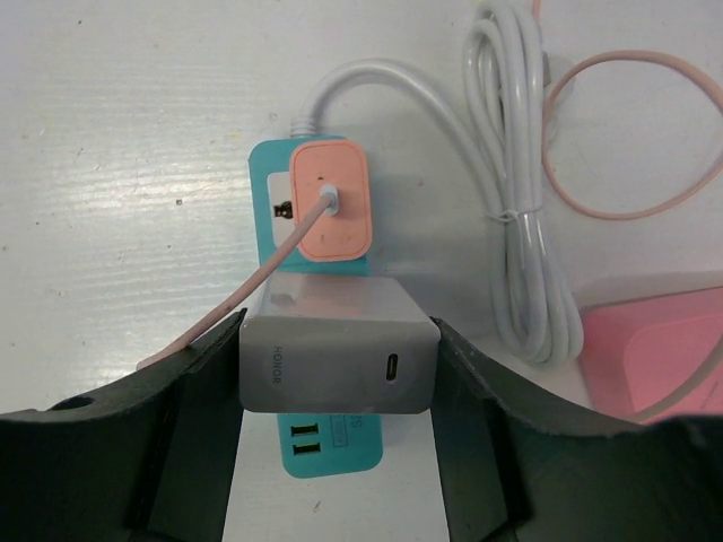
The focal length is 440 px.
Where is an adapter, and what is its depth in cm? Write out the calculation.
Location: (332, 343)
Edge pixels: (240, 342), (437, 342)
Span in pixels = 437 - 240 = 197 px
True span ~ 5.2 cm
Depth = focal length * true span / span in pixels = 440 * 5.2 / 197 = 11.6 cm
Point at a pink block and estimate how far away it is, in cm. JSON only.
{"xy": [646, 344], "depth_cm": 19.8}
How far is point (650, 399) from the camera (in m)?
0.20
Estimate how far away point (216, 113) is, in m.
0.22
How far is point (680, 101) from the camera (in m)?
0.24
